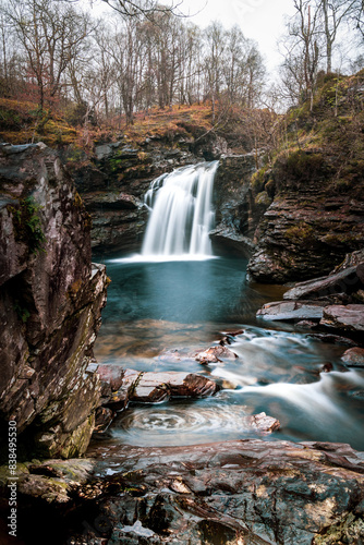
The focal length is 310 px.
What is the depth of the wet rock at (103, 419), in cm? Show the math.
Endpoints: (101, 406), (101, 433)
Real size ≈ 34.1 cm
Size in pixels = 433 - 406 = 27 px
Depth = focal length × real size / size in pixels = 310 × 34.1 / 27 = 391.5 cm
